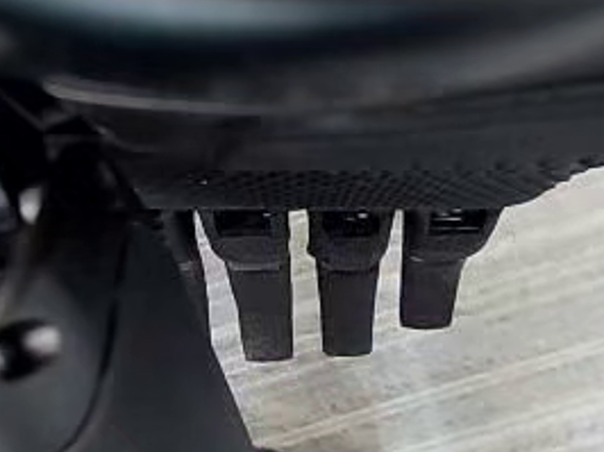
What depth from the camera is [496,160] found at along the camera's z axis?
3.06 inches

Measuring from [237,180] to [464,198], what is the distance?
0.097 ft

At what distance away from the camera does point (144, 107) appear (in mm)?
64

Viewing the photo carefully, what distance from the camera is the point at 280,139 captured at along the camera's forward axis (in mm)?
74

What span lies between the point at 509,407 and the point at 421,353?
0.095 meters

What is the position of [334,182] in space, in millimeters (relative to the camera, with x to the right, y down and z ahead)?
(4, -5, 84)

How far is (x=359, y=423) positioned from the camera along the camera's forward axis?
24.32 inches

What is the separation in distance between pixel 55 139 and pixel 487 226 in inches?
3.42

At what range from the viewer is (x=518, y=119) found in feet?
0.229

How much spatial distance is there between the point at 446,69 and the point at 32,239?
3.9cm

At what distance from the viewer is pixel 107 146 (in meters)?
0.072

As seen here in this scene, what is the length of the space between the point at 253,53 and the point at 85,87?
0.015 m

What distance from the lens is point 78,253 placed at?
6.1 cm

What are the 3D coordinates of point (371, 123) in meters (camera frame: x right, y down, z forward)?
(0.007, -0.010, 0.070)

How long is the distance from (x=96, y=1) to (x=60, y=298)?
24 millimetres

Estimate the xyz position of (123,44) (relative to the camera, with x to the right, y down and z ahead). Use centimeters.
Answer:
(-1.4, -1.4, 5.6)

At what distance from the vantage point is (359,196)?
8.8 centimetres

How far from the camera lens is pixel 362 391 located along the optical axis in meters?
0.623
